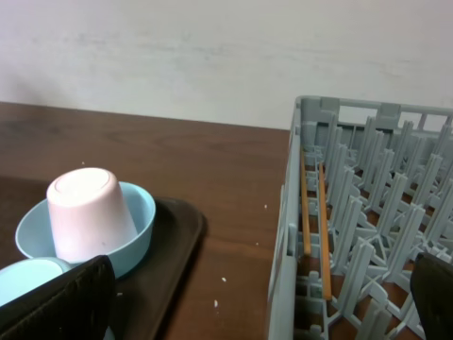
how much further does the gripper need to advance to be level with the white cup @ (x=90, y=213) 0.14 metres
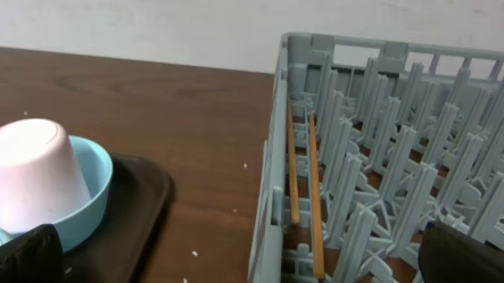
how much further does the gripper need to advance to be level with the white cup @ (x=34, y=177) 0.14 metres
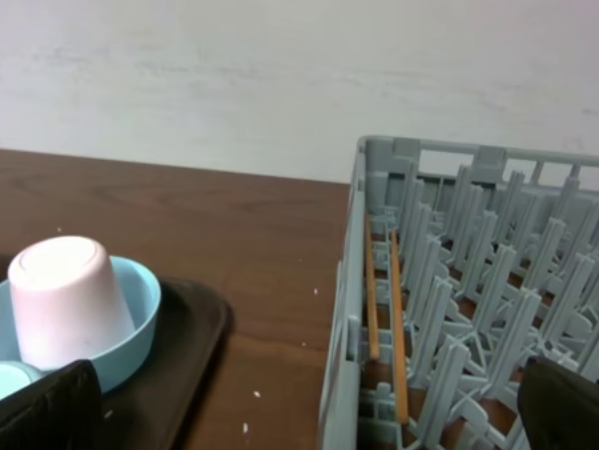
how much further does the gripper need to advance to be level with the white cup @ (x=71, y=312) 0.14 metres
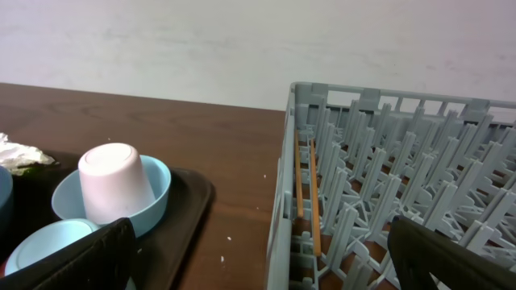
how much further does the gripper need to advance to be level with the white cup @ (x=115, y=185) 0.14 metres
